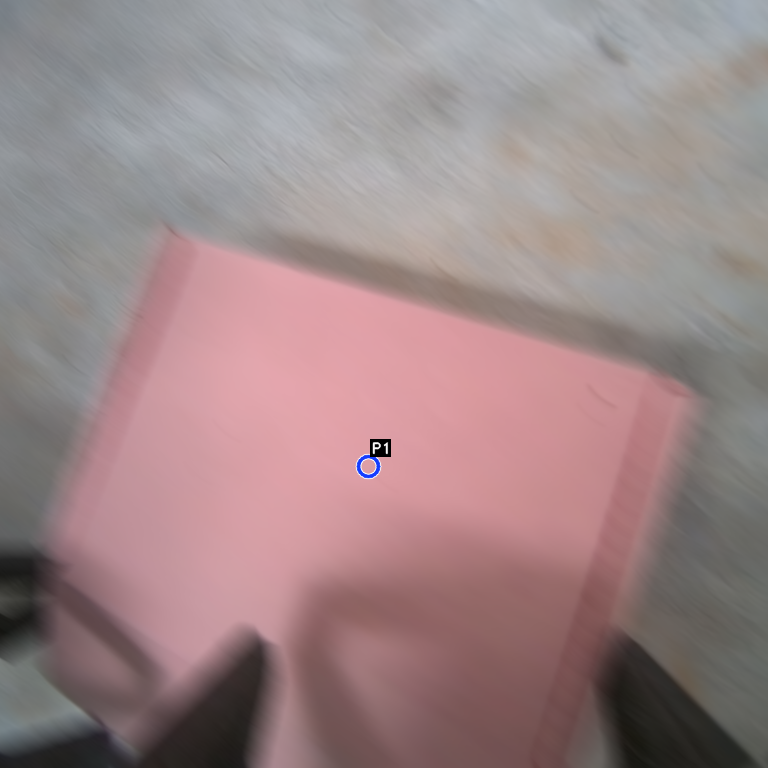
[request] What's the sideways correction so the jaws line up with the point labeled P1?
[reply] 1.4 cm left.
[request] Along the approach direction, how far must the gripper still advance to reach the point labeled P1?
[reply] 3.0 cm.
